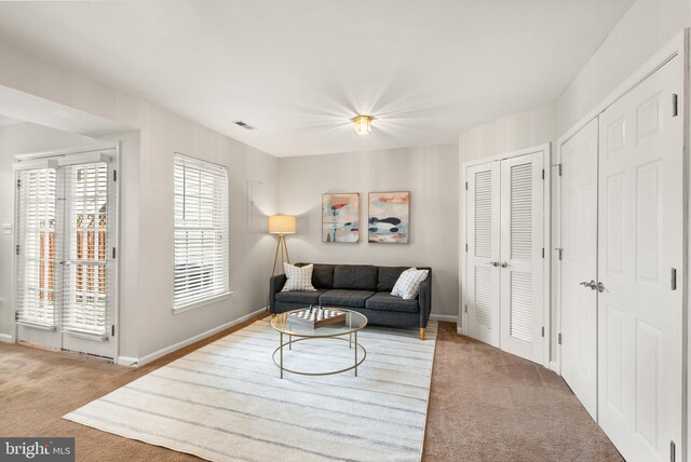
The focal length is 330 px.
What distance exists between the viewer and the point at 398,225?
5.12m

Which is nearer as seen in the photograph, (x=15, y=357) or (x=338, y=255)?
(x=15, y=357)

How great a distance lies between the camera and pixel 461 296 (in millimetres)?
4328

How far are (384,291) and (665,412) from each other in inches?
133

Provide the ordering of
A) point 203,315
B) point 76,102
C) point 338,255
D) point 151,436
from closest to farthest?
point 151,436 → point 76,102 → point 203,315 → point 338,255

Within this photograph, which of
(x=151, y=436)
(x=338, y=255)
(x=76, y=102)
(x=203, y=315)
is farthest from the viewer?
(x=338, y=255)

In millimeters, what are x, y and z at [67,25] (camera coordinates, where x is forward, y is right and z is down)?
(2076, -1747, -1292)

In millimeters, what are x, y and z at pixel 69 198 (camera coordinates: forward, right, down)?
(3592, -2999, -358)

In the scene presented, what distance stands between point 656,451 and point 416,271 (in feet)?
9.50

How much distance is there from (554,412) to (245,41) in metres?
3.44

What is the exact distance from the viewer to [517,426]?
2.25 meters

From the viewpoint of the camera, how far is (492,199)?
12.6 feet

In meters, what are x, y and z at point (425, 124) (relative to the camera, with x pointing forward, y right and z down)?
(3.98, 0.97, -1.28)

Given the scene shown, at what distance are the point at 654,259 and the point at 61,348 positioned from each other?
17.2 feet

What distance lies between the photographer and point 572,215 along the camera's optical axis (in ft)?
9.06

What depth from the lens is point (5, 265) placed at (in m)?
4.01

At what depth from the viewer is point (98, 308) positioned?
341cm

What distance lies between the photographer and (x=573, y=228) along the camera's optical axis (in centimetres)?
274

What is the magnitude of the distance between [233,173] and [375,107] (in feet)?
7.62

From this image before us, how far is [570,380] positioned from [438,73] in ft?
9.19

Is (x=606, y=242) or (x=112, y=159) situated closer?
(x=606, y=242)

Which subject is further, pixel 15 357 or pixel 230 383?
pixel 15 357

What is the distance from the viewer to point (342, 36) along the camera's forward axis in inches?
86.2
